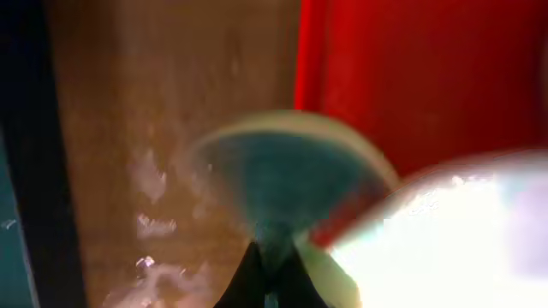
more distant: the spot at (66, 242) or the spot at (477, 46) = spot at (66, 242)
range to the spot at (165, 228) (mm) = 182
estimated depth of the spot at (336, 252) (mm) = 174
